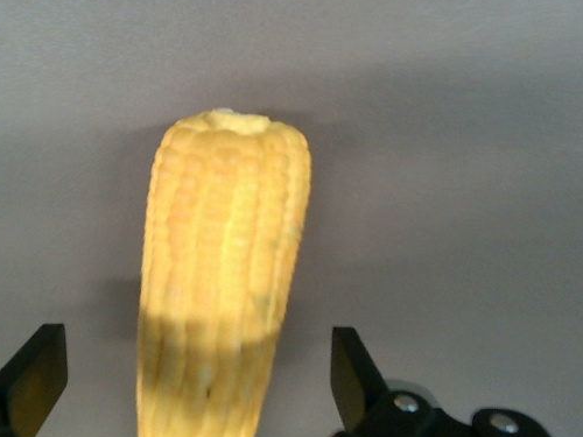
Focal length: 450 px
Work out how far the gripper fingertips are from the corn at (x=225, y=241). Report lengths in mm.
56 mm.
